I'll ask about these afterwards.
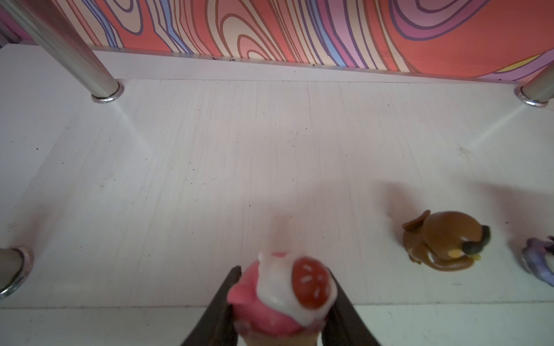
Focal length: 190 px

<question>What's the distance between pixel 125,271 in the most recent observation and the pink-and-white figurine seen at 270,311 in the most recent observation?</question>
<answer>~122 mm</answer>
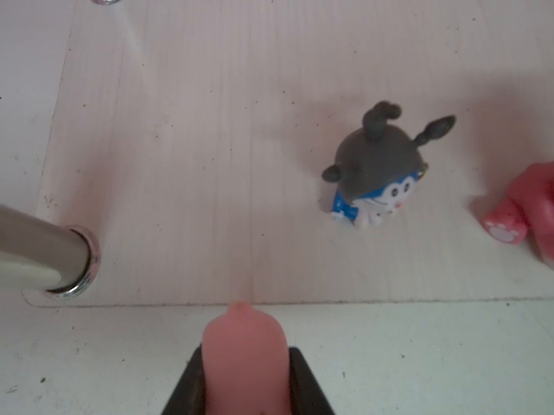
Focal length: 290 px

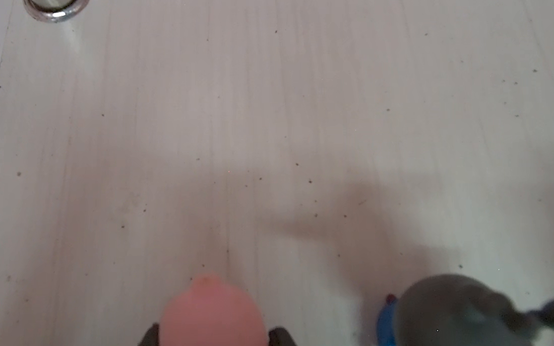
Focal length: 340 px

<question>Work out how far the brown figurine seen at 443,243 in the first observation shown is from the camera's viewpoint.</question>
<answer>~108 mm</answer>
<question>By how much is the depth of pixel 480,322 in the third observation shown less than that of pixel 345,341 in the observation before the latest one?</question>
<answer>101 mm</answer>
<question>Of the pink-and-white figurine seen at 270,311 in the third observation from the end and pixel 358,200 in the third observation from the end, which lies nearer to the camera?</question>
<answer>the pink-and-white figurine seen at 270,311 in the third observation from the end</answer>
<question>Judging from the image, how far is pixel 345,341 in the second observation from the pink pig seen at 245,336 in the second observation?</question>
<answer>~116 mm</answer>
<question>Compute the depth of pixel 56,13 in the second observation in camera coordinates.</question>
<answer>~245 mm</answer>
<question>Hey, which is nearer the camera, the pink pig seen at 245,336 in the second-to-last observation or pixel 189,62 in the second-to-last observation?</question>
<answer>the pink pig seen at 245,336 in the second-to-last observation</answer>
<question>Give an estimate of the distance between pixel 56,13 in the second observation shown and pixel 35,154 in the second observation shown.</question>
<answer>~135 mm</answer>
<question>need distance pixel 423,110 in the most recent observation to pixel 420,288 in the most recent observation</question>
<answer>~77 mm</answer>
